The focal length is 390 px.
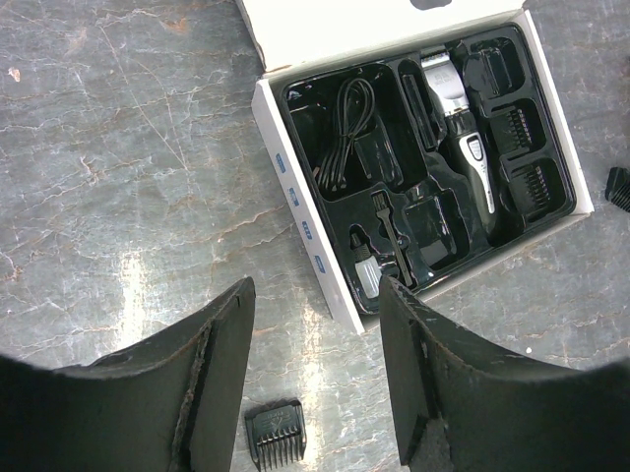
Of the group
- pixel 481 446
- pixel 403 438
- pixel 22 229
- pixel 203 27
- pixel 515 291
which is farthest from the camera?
pixel 515 291

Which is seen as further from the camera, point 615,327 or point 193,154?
point 615,327

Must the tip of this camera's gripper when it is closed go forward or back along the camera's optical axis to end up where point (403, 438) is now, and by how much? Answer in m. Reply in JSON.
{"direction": "back", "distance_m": 0.043}

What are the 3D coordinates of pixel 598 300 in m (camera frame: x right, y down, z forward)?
(0.334, 0.076, 0.457)

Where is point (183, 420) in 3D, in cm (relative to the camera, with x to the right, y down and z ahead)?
(-2.5, 3.4, 7.1)

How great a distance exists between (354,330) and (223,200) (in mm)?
153

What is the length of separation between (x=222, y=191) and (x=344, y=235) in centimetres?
11.1

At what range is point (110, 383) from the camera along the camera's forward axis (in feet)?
0.152

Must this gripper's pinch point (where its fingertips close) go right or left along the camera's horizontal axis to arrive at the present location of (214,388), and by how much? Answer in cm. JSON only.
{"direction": "left", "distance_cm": 2.3}

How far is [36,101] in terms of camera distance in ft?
0.945

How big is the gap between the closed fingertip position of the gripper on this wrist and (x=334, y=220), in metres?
0.155

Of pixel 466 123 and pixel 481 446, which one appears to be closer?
pixel 481 446

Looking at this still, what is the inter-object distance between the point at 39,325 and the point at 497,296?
41.8cm

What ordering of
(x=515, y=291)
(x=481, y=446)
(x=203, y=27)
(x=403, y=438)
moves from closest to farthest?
1. (x=481, y=446)
2. (x=403, y=438)
3. (x=203, y=27)
4. (x=515, y=291)

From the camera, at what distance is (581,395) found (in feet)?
0.128

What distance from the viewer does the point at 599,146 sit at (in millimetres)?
465

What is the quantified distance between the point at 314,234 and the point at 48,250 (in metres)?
0.201

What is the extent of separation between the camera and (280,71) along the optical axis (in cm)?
28.4

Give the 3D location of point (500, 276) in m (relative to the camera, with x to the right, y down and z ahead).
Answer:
(0.194, 0.043, 0.413)

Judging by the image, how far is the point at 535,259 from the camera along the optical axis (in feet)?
1.408

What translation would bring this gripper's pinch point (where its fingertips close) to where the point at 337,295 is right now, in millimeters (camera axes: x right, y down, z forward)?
(15, 28, 159)

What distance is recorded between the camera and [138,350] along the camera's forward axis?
0.264ft

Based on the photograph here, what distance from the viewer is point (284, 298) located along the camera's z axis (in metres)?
0.341

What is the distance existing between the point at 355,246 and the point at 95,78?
9.62 inches

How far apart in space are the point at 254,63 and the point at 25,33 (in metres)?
0.172

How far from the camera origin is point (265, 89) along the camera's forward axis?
0.278 m

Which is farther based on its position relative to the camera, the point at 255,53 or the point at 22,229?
the point at 255,53
